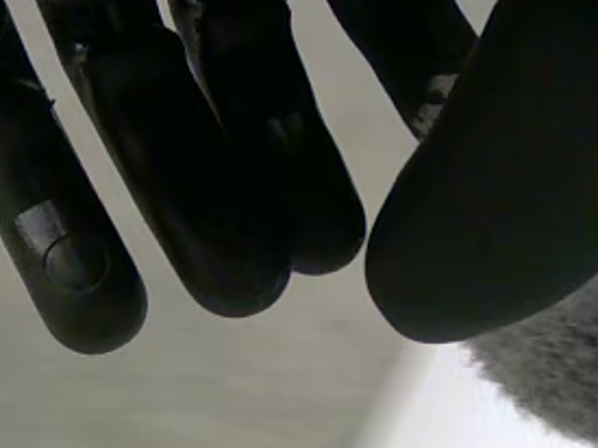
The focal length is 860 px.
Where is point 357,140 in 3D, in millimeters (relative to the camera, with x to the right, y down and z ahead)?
(57, -79, 832)

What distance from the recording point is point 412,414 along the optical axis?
0.655 meters

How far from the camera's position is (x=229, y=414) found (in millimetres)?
673

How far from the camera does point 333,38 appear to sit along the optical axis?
87.0cm

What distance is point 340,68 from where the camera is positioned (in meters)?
0.858

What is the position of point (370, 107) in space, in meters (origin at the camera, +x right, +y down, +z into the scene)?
(0.071, -0.112, 0.853)

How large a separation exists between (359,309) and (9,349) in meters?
0.295

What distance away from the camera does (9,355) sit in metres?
0.629

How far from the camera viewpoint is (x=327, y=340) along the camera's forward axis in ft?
2.401

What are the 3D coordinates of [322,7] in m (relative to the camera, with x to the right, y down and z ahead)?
(0.025, -0.213, 0.879)

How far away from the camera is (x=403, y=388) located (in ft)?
2.335

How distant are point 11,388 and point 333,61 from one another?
1.438 ft

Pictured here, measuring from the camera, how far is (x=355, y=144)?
82.9 cm

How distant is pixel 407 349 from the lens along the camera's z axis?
0.757 m
